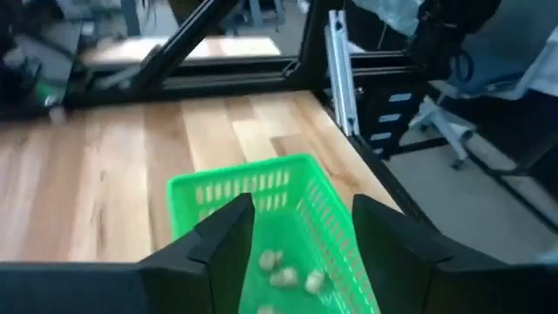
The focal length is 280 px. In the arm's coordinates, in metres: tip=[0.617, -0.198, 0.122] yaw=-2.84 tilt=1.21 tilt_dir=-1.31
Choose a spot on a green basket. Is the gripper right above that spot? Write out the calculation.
Green basket: pixel (226, 188)
Where the gripper would land: below the image
Gap right in the image: about -0.045 m
Gap up in the image: about 0.080 m
Image right, in the arm's axes = (cos(yaw), sin(yaw)) = (cos(-2.84), sin(-2.84)) = (-0.955, -0.297)
Image up, in the arm's axes = (-sin(yaw), cos(yaw)) = (0.297, -0.955)
Move = gap right * image right + gap up * image up = -0.045 * (-0.955, -0.297) + 0.080 * (0.297, -0.955) = (0.067, -0.063) m
Target = tip + move = (0.617, -0.198) + (0.067, -0.063) = (0.684, -0.261) m
Distance to move = sqrt(0.067^2 + (-0.063)^2) = 0.092 m
Lined up (within 0.02 m)? 0.092 >= 0.02, so no
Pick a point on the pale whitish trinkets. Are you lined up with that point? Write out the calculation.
Pale whitish trinkets: pixel (283, 278)
Where the gripper would land: below the image
Gap right in the image: about 0.004 m
Gap up in the image: about 0.032 m
Image right, in the arm's axes = (cos(yaw), sin(yaw)) = (cos(-2.84), sin(-2.84)) = (-0.955, -0.297)
Image up, in the arm's axes = (-sin(yaw), cos(yaw)) = (0.297, -0.955)
Move = gap right * image right + gap up * image up = 0.004 * (-0.955, -0.297) + 0.032 * (0.297, -0.955) = (0.006, -0.032) m
Target = tip + move = (0.617, -0.198) + (0.006, -0.032) = (0.623, -0.230) m
Distance to move = sqrt(0.006^2 + (-0.032)^2) = 0.033 m
Lined up (within 0.02 m)? 0.033 >= 0.02, so no
